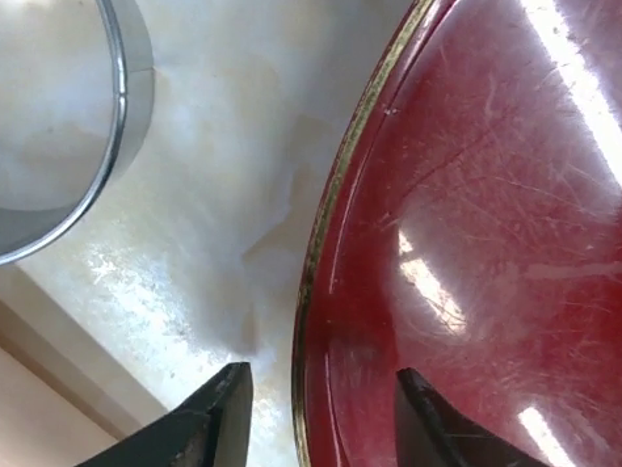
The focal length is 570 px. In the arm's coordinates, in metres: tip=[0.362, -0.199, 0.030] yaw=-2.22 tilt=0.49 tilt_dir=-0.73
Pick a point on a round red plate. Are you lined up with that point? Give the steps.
Round red plate: at (588, 249)
Where the gripper would land: (317, 377)
Offset right in the picture ≈ 0.071 m
Offset up in the picture ≈ 0.034 m
Picture right, in the arm's axes = (cos(yaw), sin(yaw)) = (cos(-2.22), sin(-2.22)) = (-0.605, -0.797)
Picture up, in the arm's axes = (-sin(yaw), cos(yaw)) = (0.797, -0.605)
Move = offset right × picture right + offset up × picture up = 0.071 × (-0.605, -0.797) + 0.034 × (0.797, -0.605) = (-0.016, -0.077) m
Goal = tip + move = (0.362, -0.199) + (-0.016, -0.077) = (0.346, -0.276) m
Length of the move = √((-0.016)² + (-0.077)²) = 0.079 m
Lined up (within 0.02 m)? 0.079 ≥ 0.02, so no
